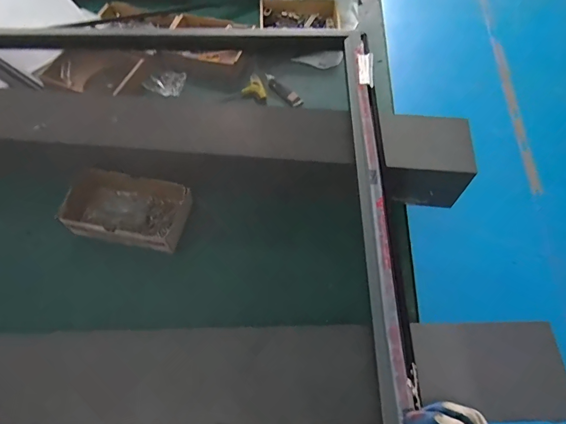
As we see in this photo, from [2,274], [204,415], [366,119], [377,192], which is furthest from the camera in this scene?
[2,274]

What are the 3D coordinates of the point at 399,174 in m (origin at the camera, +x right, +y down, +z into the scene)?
(0.193, -0.062, 0.651)

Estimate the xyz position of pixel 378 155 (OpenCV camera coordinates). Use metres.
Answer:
(0.141, -0.084, 0.583)

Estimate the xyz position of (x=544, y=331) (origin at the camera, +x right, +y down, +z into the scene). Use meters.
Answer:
(0.321, 0.147, 0.485)

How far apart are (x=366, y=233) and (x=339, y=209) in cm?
9.7

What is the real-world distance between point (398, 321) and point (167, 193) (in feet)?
1.452

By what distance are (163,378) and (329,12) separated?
837mm

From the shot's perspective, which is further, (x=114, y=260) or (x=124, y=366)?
(x=114, y=260)

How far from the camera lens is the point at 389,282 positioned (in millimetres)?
493

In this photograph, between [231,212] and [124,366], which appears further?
[231,212]

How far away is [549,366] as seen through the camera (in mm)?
471

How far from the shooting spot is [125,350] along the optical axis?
46.4 cm

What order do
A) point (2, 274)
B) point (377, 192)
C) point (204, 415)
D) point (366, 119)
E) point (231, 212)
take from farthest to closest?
1. point (2, 274)
2. point (231, 212)
3. point (366, 119)
4. point (377, 192)
5. point (204, 415)

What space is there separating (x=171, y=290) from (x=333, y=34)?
2.003ft

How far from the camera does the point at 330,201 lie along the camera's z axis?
61.4 centimetres

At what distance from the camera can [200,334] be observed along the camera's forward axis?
48.1 centimetres

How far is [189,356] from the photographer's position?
475 millimetres

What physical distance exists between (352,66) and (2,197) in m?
0.709

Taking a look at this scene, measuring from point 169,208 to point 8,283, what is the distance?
0.401 meters

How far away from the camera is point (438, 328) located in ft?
1.664

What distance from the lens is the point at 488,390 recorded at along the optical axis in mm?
494

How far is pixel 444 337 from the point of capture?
0.508 m

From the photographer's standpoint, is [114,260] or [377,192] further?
[114,260]
